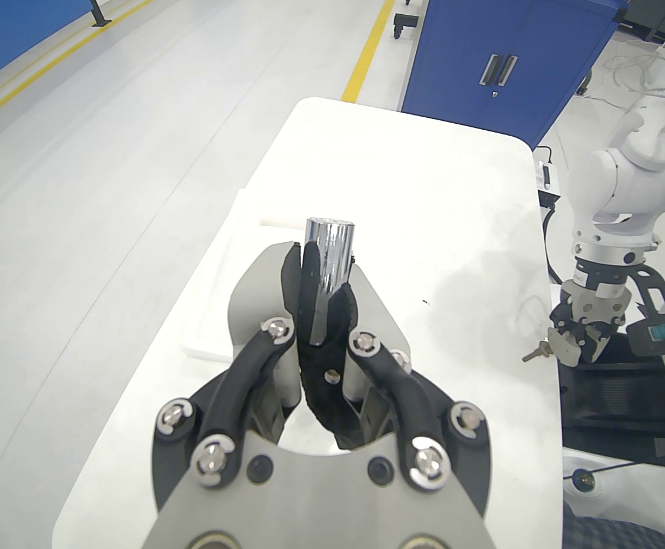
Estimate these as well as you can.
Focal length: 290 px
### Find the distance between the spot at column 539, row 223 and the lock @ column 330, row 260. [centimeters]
Approximately 62.1 centimeters

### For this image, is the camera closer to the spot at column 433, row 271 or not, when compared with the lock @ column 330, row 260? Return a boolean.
False

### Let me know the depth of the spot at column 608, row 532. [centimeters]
Approximately 38.4 centimeters

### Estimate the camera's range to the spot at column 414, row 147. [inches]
Approximately 26.3 inches

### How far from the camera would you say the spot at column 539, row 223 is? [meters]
Approximately 0.568 meters

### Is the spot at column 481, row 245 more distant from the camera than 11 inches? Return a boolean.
True

